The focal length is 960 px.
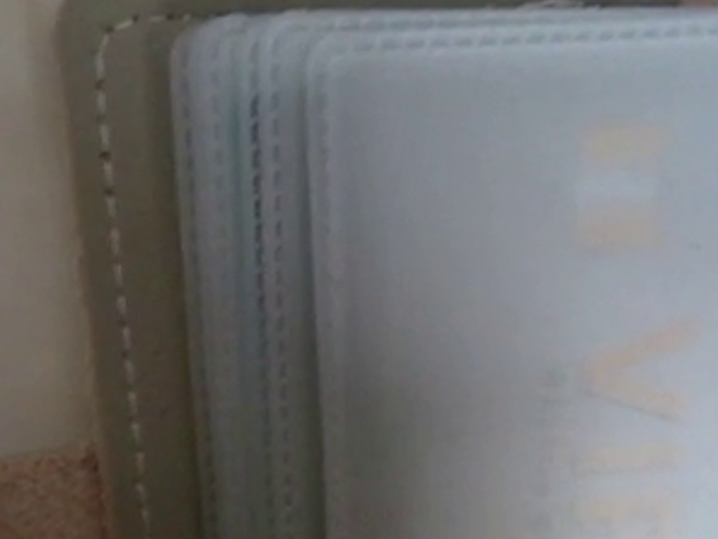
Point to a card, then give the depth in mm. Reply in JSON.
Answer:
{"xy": [612, 361], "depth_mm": 94}

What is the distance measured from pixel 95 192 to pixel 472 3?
39 mm

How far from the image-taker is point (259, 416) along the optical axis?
8.6 cm

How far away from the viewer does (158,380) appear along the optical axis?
0.088 meters

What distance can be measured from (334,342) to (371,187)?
1.4 centimetres

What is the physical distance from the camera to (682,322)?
0.096m

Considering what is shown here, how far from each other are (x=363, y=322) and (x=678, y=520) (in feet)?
0.139

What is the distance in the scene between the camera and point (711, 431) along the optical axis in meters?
0.099

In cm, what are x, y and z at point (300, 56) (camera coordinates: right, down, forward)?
(-0.5, -1.8, 8.3)

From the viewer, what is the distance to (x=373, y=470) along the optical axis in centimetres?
8.9

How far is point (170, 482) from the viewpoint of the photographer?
0.088m

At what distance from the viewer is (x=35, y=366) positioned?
8.8cm

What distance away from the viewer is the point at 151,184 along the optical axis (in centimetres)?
8.5

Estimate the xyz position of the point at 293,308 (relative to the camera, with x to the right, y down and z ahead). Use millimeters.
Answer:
(-6, 4, 85)

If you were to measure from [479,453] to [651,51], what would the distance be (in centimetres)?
4.1
